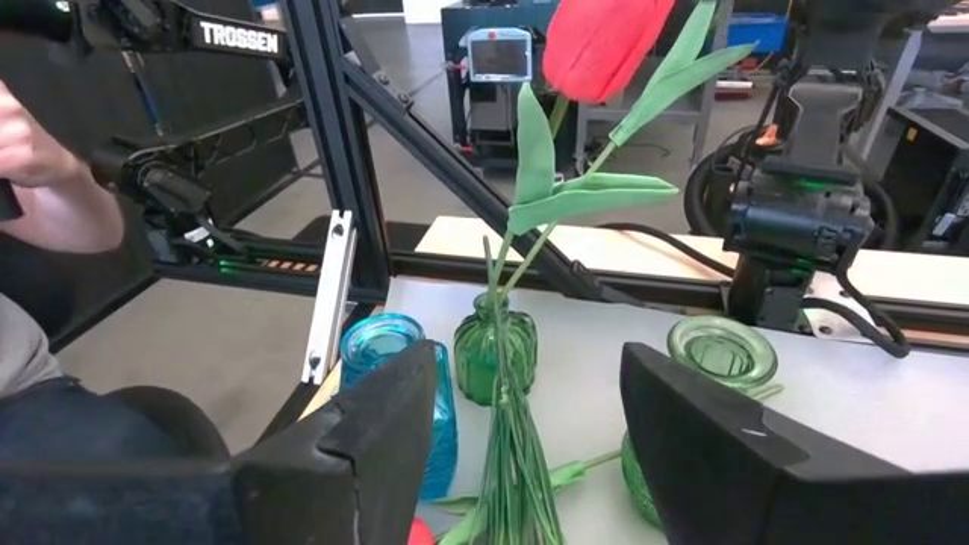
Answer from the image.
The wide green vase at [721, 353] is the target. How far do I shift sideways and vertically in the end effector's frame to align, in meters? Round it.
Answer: To center the wide green vase at [721, 353] on the tool axis, the gripper moves 0.11 meters right and 0.07 meters down.
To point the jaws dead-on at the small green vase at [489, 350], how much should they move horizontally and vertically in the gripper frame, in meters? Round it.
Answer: To line the gripper up with the small green vase at [489, 350] in its own frame, it should move 0.01 meters left and 0.12 meters down.
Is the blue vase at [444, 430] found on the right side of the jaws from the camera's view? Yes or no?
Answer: No
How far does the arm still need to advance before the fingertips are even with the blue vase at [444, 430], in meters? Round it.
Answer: The gripper's remaining advance to be level with the blue vase at [444, 430] is 0.13 meters.
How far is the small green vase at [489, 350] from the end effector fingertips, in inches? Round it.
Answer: From the fingertips, the distance to the small green vase at [489, 350] comes to 10 inches.
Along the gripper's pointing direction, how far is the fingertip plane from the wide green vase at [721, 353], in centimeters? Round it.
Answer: Only counting the approach direction, the wide green vase at [721, 353] is forward of the fingertip plane by 12 centimeters.
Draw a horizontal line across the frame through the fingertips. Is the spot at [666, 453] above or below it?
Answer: The spot at [666, 453] appears below the fingertips in the frame.
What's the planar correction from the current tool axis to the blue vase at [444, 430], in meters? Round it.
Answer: To line the gripper up with the blue vase at [444, 430] in its own frame, it should move 0.03 meters left and 0.12 meters down.
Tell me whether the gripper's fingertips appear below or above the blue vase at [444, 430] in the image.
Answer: In the image, the gripper's fingertips are above the blue vase at [444, 430].
